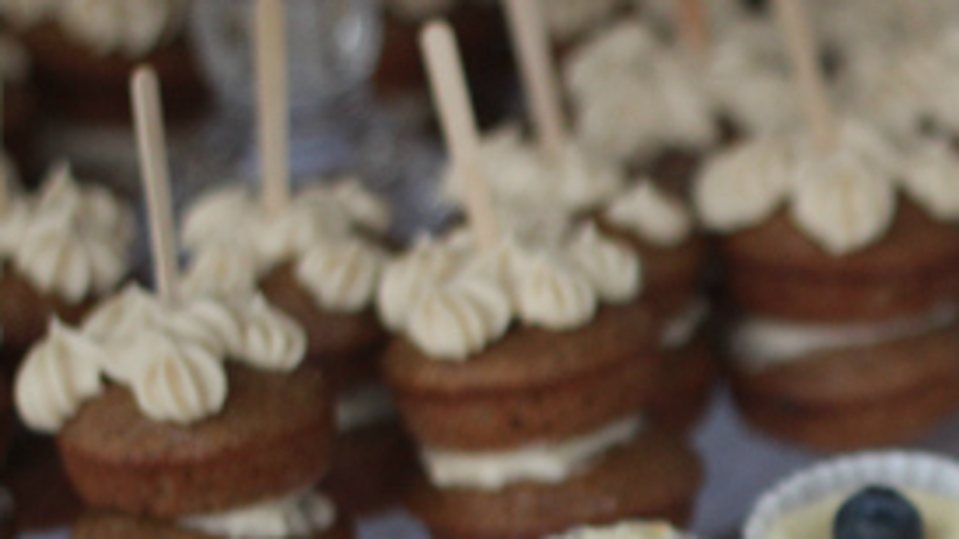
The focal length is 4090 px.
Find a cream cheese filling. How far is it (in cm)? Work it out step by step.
Pixel: (526, 460)
Edge pixels: (432, 477), (635, 435)
Apparent size = sqrt((635 - 432)^2 + (477 - 435)^2) = 207 px
Physical size ≈ 3.8 cm
Depth = focal length * physical size / apparent size = 4090 * 3.8 / 207 = 75.1 cm
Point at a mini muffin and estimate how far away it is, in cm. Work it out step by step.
Pixel: (530, 393)
Edge pixels: (470, 236), (572, 526)
Apparent size = sqrt((572 - 470)^2 + (526 - 236)^2) = 307 px
Physical size ≈ 5.5 cm
Depth = focal length * physical size / apparent size = 4090 * 5.5 / 307 = 73.3 cm
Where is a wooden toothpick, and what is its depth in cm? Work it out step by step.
Pixel: (155, 180)
Edge pixels: (141, 68), (169, 299)
Apparent size = sqrt((169 - 141)^2 + (299 - 68)^2) = 233 px
Physical size ≈ 3.9 cm
Depth = focal length * physical size / apparent size = 4090 * 3.9 / 233 = 68.5 cm
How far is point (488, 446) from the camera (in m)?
0.735
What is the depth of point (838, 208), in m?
0.770
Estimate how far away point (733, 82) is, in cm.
83.7
